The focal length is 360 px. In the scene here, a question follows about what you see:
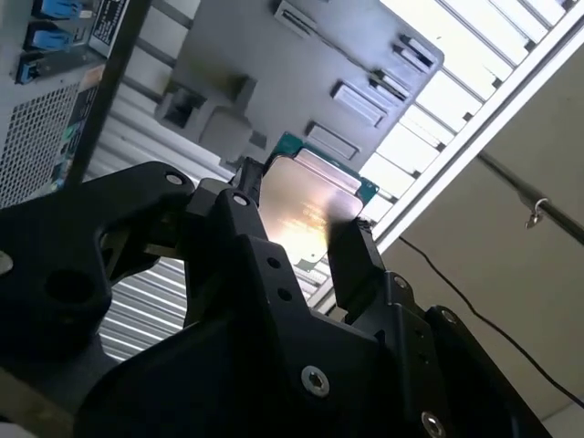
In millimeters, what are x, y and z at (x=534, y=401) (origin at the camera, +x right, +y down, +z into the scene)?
(1474, 1115, 2167)

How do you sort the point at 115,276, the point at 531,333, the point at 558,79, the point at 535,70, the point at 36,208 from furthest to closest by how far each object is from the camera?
1. the point at 531,333
2. the point at 558,79
3. the point at 535,70
4. the point at 115,276
5. the point at 36,208

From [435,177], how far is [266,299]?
39.1cm

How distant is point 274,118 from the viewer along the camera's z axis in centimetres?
37.1

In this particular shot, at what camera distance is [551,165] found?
4.287 feet

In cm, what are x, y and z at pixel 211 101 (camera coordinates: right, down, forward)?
(-8.0, -11.7, 36.2)

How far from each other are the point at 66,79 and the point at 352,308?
0.28 metres

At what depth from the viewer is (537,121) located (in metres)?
1.22

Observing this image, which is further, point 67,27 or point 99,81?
point 99,81

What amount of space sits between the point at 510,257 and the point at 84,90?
165.3cm

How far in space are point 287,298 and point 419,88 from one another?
33.7 centimetres

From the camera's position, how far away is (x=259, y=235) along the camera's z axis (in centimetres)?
9.6

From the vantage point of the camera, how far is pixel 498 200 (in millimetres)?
1362

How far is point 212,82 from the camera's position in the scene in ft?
1.16

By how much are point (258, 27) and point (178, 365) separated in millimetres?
332

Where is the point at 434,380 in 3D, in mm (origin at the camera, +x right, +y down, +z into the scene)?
(31, 35, 78)

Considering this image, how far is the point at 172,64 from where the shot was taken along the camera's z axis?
1.142 ft

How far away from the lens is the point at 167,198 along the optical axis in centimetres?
9.7

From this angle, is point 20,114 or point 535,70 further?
point 535,70

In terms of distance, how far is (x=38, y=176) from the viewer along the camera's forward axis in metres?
0.32

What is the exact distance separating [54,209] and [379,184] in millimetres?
380

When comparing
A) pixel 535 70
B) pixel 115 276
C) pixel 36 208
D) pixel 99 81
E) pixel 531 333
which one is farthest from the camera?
pixel 531 333

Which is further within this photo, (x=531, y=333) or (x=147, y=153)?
(x=531, y=333)
